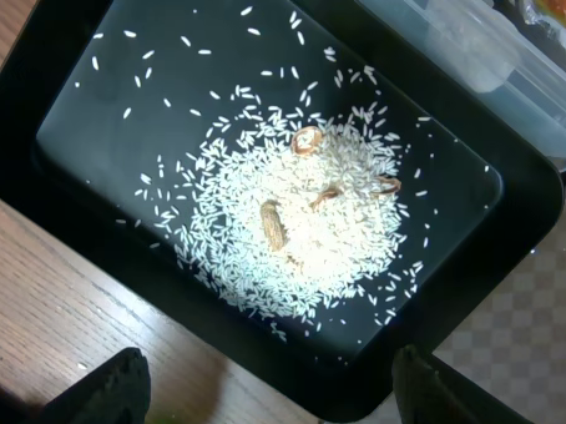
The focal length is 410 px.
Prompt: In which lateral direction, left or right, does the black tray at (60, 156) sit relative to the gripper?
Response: left

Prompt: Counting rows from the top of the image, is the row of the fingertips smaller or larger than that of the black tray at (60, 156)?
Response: Larger.

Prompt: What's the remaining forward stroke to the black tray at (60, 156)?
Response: 17.0 cm forward.

